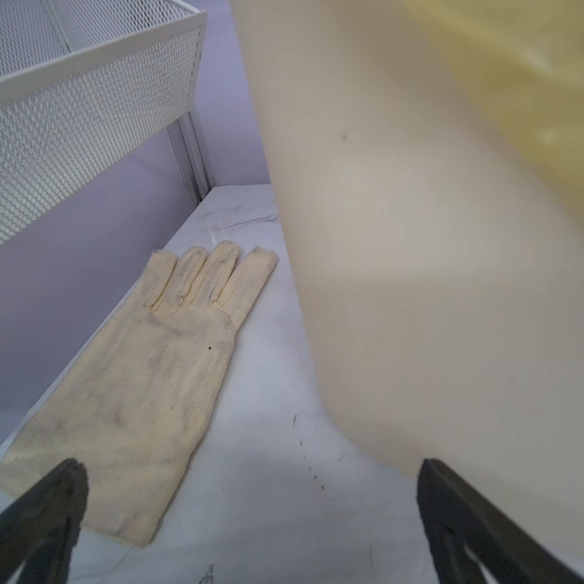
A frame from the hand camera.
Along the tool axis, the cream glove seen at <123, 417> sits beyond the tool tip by 10.3 cm.
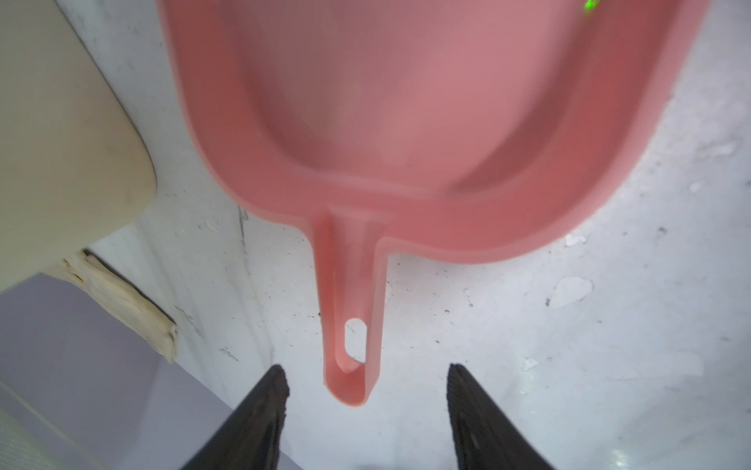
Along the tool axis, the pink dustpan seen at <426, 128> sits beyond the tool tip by 3.9 cm.
